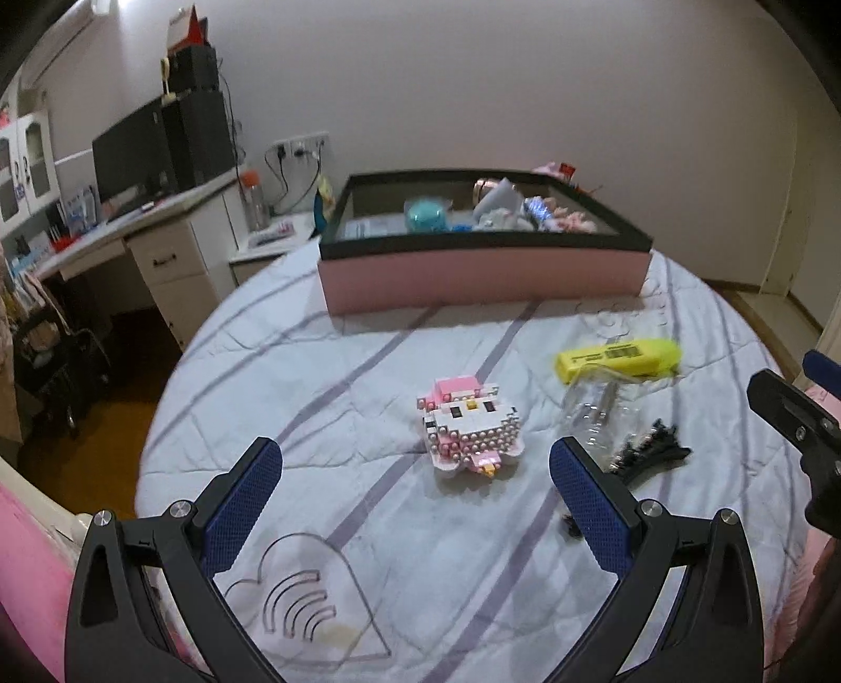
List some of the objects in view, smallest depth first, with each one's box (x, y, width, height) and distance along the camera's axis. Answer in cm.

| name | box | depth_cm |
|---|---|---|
| black hair clip | [564, 419, 128, 120] | 12.8 |
| pink white block toy | [417, 377, 107, 101] | 13.4 |
| clear plastic bag | [560, 365, 81, 105] | 16.0 |
| yellow highlighter | [556, 338, 126, 46] | 17.1 |
| pink box | [319, 247, 332, 68] | 22.4 |
| teal round container | [404, 198, 48, 35] | 30.5 |
| black speaker | [162, 90, 73, 102] | 72.3 |

